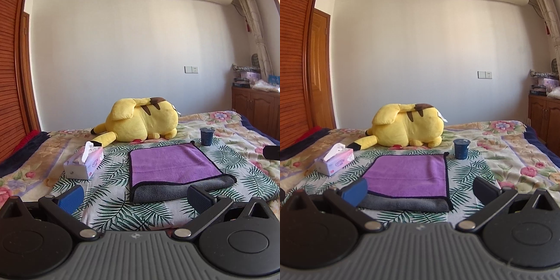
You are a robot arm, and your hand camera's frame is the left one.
Q: Need the farther of the leaf-print cloth at (113, 206) and the dark blue cup at (206, 136) from the camera.
A: dark blue cup
Q: Figure out whether the yellow plush toy at (141, 121) or the tissue box at (84, 163) is nearer the camera.
A: tissue box
Q: From the camera's point of view, is the purple towel at (169, 164) or the point at (173, 77) farther away?
A: point at (173, 77)
